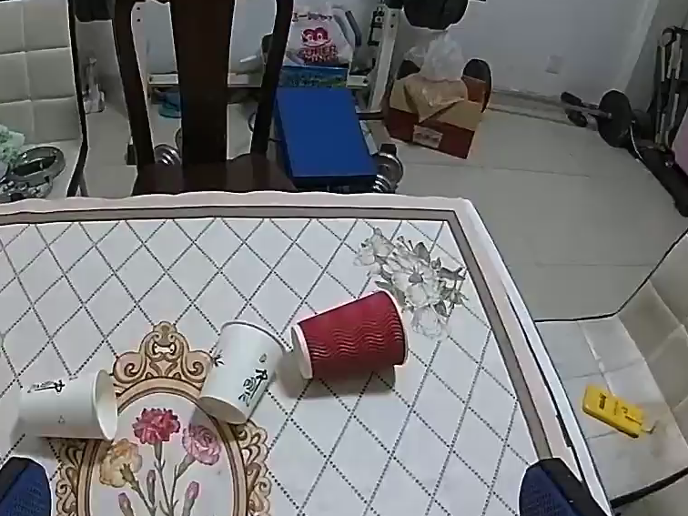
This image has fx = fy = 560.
Q: Suppose a caption reads 'the white paper cup at column 246, row 355 appears on the right side of the red paper cup at column 352, row 338'. Is the caption in error?
a) yes
b) no
A: a)
Q: Which arrow key, left or right, moves a cursor on this image from the white paper cup at column 246, row 355 toward the red paper cup at column 352, row 338?
a) left
b) right
A: b)
